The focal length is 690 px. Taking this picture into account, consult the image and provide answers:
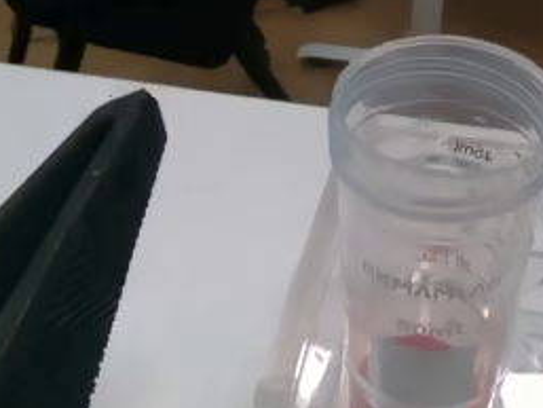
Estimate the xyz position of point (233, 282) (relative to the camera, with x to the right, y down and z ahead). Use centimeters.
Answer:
(-1.1, 2.4, 22.4)

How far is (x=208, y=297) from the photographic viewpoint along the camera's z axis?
22.0 centimetres

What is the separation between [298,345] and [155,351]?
42 mm

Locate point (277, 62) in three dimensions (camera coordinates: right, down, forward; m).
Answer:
(0.019, -0.335, 1.618)

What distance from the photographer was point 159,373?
0.665 feet

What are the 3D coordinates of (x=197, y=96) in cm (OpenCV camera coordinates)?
(-3.1, -4.7, 30.0)

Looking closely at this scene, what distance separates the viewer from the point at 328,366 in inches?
7.49

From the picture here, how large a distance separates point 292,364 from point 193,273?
1.97 inches

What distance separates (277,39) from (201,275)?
5.026 ft

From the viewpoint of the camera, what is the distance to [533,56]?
160.9 cm

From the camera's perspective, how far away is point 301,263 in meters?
0.221

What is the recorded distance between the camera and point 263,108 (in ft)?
0.957

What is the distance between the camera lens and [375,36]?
66.49 inches

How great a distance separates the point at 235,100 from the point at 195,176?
5.0cm

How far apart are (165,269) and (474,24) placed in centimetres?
166.9

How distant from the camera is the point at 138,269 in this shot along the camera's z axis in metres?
0.231

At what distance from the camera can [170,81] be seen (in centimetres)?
158.6

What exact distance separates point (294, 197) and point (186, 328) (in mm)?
64
